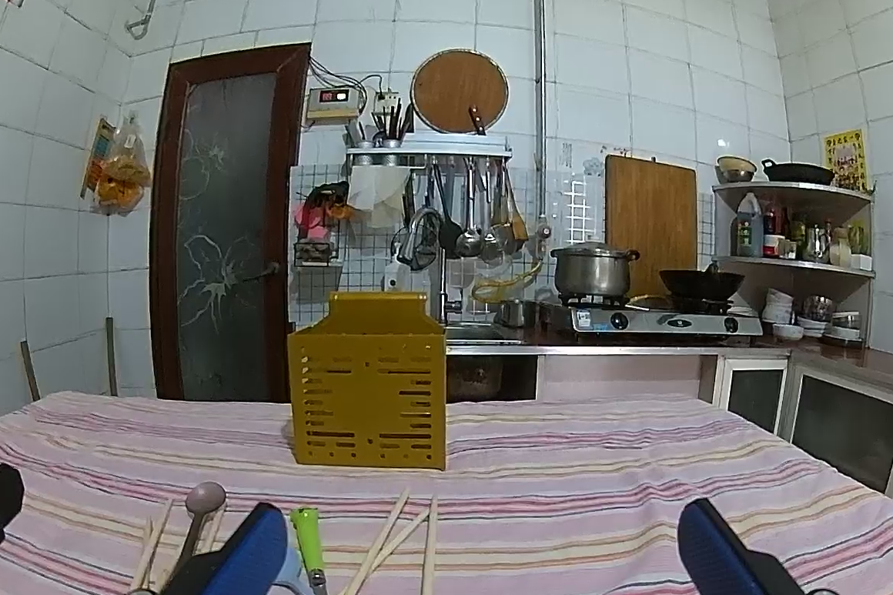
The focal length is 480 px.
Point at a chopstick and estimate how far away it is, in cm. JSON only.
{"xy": [433, 523], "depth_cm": 33.8}
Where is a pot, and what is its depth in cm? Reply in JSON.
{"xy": [586, 269], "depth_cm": 141.2}
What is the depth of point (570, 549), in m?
0.309
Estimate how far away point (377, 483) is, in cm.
40.2
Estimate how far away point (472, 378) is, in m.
1.326
